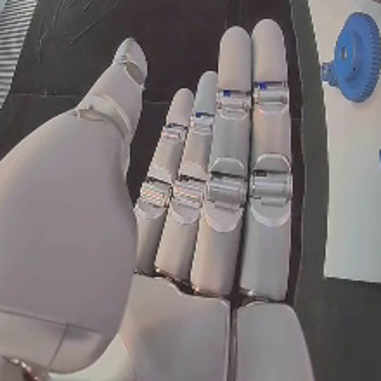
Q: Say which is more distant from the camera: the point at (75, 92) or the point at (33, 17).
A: the point at (33, 17)
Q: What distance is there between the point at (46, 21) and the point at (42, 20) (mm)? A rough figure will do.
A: 52 millimeters
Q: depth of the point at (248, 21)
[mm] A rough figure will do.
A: 738 millimeters
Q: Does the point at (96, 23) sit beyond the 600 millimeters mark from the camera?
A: yes
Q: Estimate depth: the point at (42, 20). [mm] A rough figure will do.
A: 1049 millimeters
